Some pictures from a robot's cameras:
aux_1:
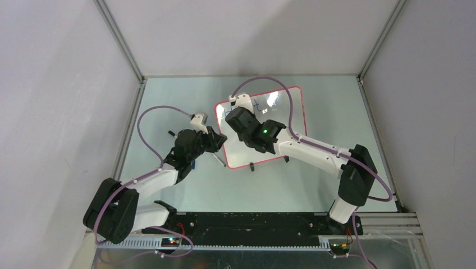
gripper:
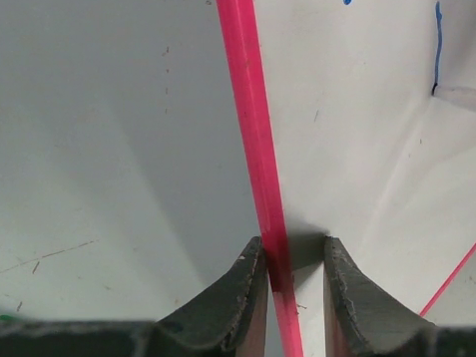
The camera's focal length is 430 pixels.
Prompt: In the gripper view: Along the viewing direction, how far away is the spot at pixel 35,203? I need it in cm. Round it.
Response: About 24cm.

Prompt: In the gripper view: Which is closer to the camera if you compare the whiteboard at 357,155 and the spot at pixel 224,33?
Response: The spot at pixel 224,33.

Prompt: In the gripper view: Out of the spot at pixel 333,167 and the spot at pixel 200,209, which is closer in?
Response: The spot at pixel 333,167.

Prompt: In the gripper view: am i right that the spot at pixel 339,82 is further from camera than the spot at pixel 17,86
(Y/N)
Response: N.

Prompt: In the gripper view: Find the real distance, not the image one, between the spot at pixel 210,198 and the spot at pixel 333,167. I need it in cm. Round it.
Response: About 15cm.

